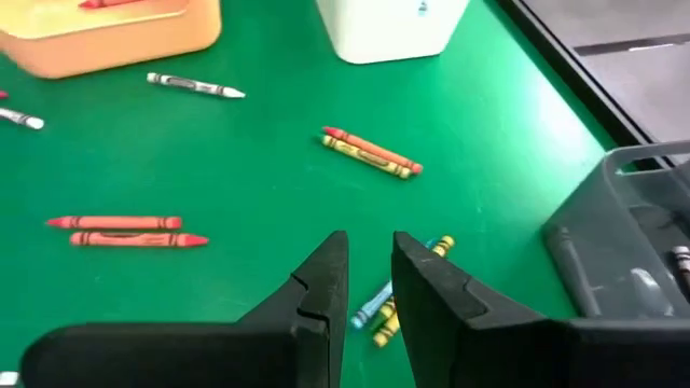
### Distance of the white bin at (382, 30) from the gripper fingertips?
28.0 centimetres

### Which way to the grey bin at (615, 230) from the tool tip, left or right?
right

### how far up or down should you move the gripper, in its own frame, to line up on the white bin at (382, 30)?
up 8.1 centimetres

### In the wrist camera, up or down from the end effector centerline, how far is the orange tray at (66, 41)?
up 7.1 centimetres

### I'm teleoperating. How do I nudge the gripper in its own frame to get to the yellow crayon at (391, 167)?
right 3.0 centimetres, then down 2.9 centimetres, then forward 18.2 centimetres

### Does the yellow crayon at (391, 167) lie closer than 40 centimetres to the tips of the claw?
yep

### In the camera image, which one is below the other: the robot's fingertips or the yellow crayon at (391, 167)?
the robot's fingertips

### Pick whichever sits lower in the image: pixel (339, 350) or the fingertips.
pixel (339, 350)

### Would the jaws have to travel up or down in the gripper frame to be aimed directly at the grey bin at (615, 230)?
down

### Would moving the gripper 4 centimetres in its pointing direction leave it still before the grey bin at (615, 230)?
yep

